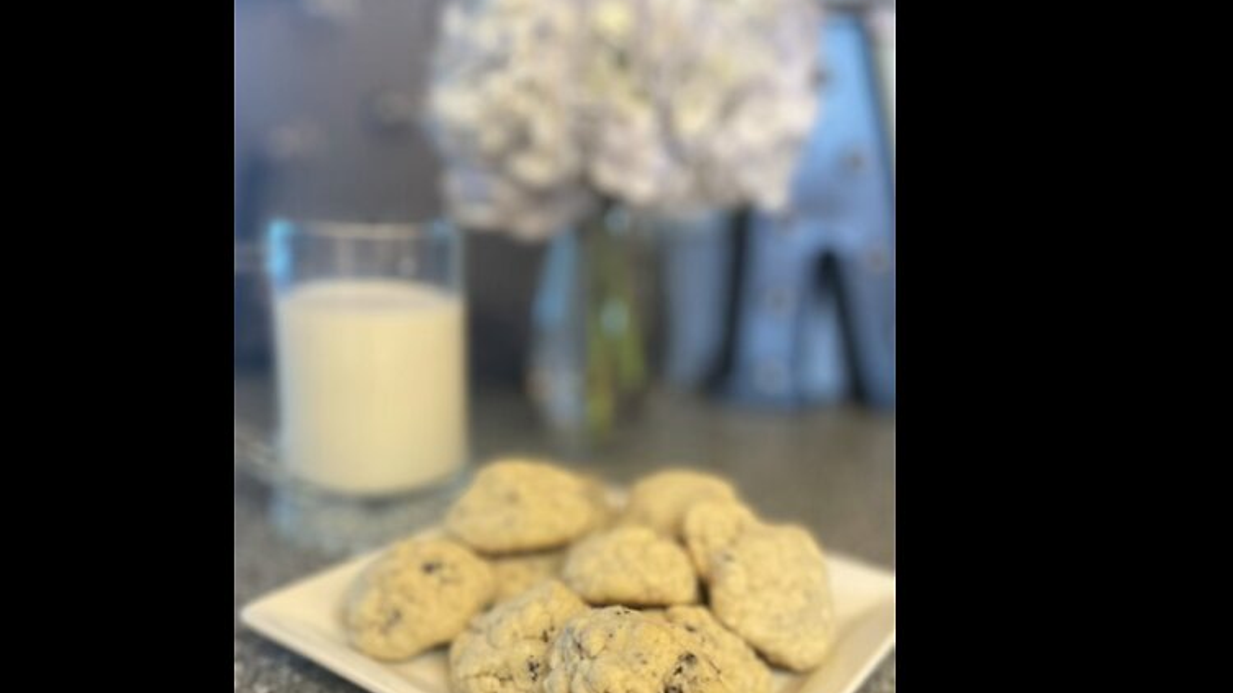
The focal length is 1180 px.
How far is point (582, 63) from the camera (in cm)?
62.7
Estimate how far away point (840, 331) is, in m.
0.855
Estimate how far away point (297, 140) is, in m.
0.835
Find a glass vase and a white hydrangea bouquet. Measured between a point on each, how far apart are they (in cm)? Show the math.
Glass vase: pixel (593, 325), depth ~ 76.2 cm
White hydrangea bouquet: pixel (626, 63), depth ~ 62.9 cm
Difference in the image plane ~ 12.5 cm
Depth difference = 76.2 - 62.9 = 13.3 cm
Distance = sqrt(difference in the image plane**2 + depth difference**2) = sqrt(12.5**2 + 13.3**2) = 18.3 cm
